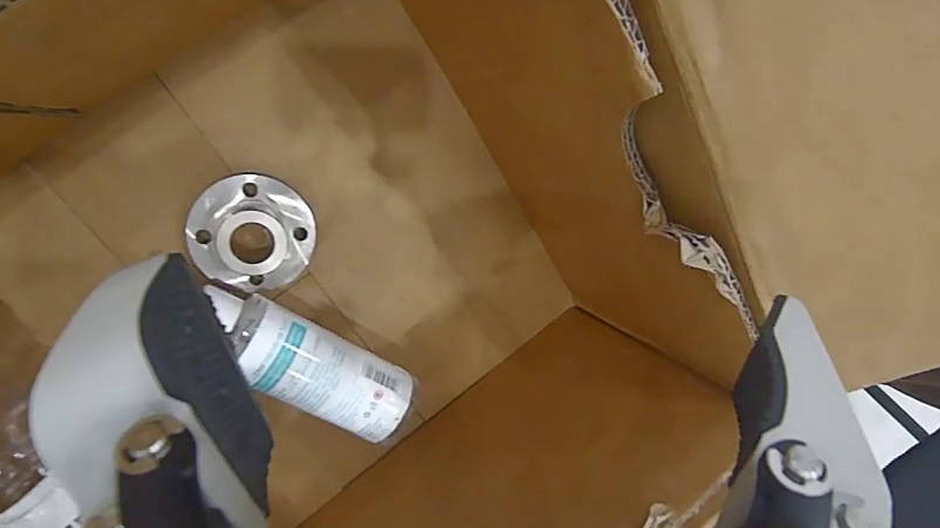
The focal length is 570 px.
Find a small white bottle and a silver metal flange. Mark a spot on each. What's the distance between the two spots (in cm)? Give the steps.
Small white bottle: at (289, 358), depth ~ 25.1 cm
Silver metal flange: at (248, 229), depth ~ 26.5 cm
Offset across the image ~ 6.4 cm
Depth offset = 26.5 - 25.1 = 1.4 cm
Distance = sqrt(offset across the image**2 + depth offset**2) = sqrt(6.4**2 + 1.4**2) = 6.6 cm
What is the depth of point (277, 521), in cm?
31.1
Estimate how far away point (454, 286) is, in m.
0.317
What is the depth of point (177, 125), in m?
0.248
